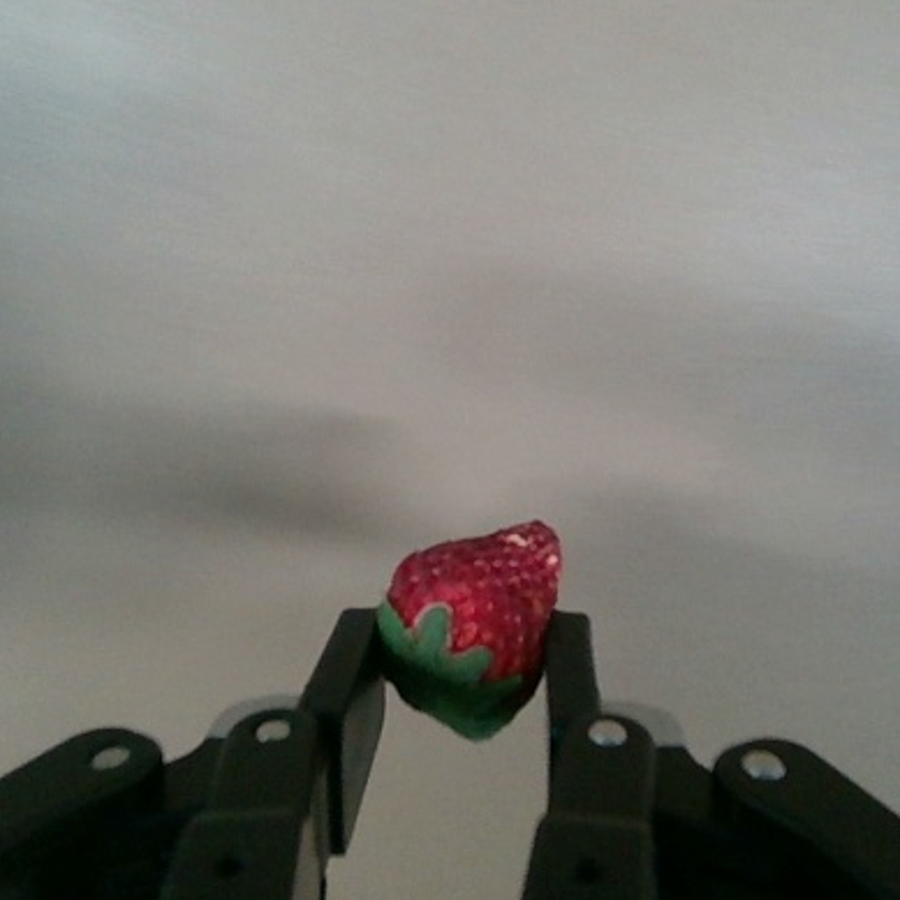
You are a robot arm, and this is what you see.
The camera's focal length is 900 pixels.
Prompt: Give the pixel coordinates of the small red strawberry.
Response: (475, 593)

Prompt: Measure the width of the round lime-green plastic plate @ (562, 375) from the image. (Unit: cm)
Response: not found

